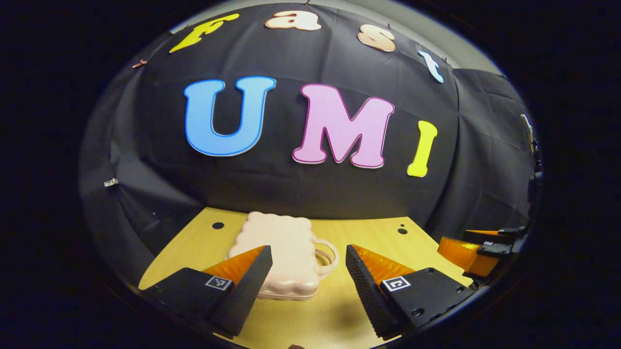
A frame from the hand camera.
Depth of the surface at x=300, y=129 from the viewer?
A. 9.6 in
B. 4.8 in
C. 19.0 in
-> C
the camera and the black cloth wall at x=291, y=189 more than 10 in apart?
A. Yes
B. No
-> A
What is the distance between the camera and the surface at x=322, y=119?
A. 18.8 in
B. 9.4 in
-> A
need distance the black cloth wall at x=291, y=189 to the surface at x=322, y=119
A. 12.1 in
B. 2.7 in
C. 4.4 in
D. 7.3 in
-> A
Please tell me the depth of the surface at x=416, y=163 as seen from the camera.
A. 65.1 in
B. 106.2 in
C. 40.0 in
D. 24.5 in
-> D
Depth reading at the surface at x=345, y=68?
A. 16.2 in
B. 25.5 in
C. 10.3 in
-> A
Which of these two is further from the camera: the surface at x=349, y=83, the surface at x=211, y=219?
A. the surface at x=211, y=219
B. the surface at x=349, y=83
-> A
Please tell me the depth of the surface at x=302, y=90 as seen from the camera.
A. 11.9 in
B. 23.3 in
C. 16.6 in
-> C
